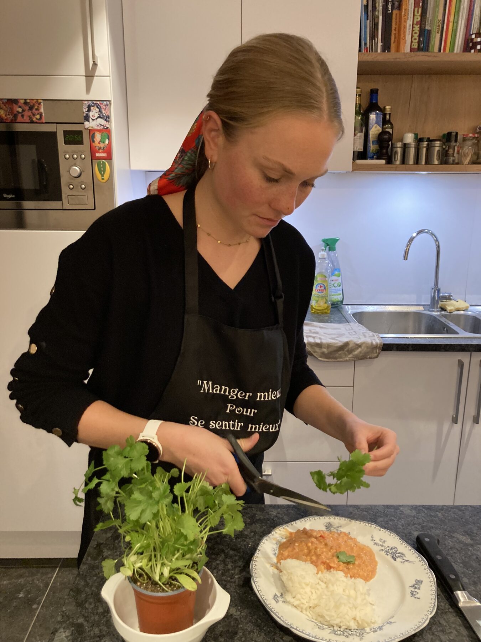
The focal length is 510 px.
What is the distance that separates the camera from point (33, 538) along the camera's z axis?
2.11 m

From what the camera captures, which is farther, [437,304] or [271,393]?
[437,304]

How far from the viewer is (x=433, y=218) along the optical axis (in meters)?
2.35

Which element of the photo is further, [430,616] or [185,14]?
[185,14]

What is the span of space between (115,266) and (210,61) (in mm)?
1272

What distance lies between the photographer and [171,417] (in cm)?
99

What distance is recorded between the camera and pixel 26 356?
36.7 inches

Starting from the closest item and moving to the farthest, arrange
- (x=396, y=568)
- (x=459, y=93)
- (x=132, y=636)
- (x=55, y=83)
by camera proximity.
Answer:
(x=132, y=636)
(x=396, y=568)
(x=55, y=83)
(x=459, y=93)

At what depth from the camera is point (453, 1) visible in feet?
6.62

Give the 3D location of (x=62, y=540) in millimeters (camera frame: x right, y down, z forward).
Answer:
(-733, 906, 2115)

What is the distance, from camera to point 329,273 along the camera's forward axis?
2.33 metres

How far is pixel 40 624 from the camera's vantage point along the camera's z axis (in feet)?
5.92

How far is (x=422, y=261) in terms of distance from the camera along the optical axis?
2.41 metres

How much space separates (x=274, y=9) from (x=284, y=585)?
1.87 metres

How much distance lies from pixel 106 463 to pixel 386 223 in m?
2.04

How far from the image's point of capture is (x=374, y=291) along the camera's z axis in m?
2.46

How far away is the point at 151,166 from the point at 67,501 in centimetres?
135

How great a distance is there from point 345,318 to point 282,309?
1.16 m

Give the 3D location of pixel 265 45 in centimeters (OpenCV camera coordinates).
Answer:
(4, -45, 83)

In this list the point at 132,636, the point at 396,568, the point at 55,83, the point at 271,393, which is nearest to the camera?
the point at 132,636

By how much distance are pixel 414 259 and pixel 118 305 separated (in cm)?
181

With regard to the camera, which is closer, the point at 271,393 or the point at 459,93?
the point at 271,393

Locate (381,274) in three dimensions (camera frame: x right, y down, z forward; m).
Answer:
(0.67, -0.22, 2.44)
